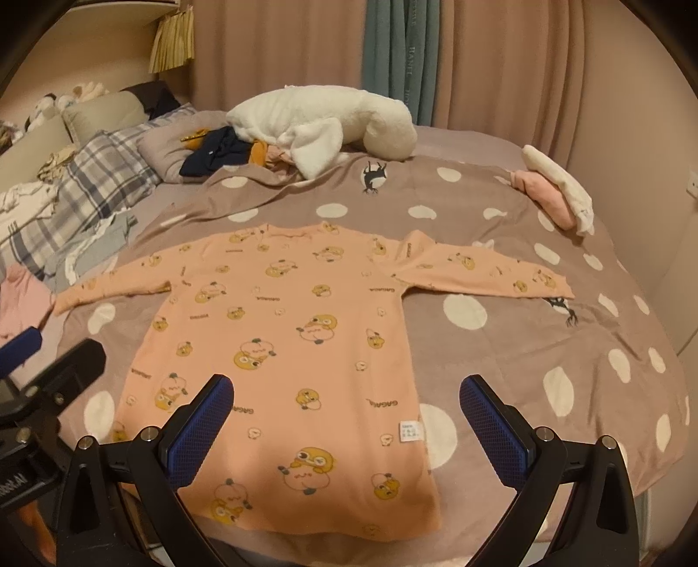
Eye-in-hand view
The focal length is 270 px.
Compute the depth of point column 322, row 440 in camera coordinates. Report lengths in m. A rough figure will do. 0.21 meters
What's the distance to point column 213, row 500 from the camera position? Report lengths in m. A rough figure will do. 0.16 meters
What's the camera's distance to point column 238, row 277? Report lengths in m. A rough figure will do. 0.37 meters
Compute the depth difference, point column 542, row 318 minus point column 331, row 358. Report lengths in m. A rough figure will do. 0.05 meters
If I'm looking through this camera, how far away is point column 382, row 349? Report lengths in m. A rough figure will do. 0.29 meters
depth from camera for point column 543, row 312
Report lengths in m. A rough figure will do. 0.34 meters
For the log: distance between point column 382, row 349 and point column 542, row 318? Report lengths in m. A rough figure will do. 0.26 meters
